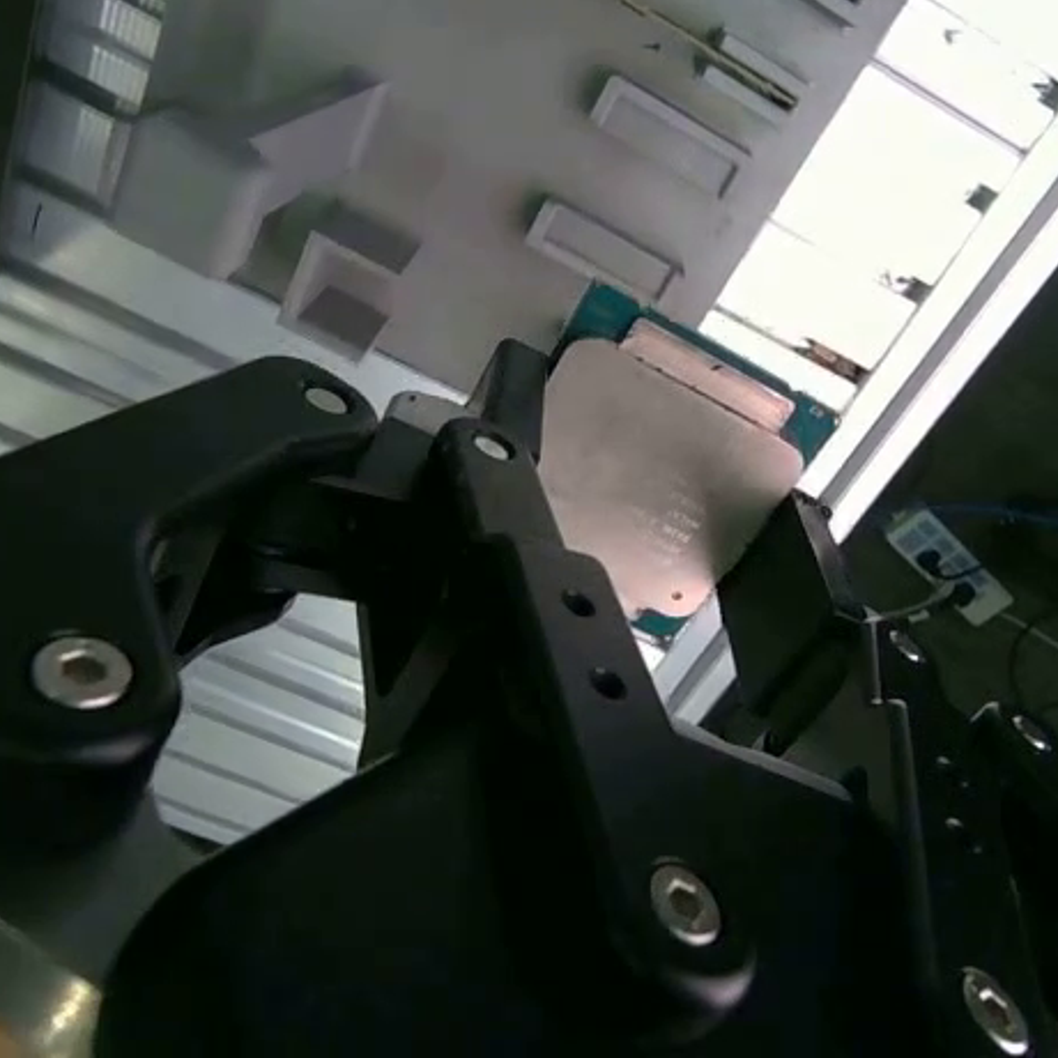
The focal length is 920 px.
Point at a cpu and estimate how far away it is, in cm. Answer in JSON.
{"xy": [665, 495], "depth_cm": 14.8}
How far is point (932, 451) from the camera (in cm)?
127.0
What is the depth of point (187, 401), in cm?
9.3
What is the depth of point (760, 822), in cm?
8.2
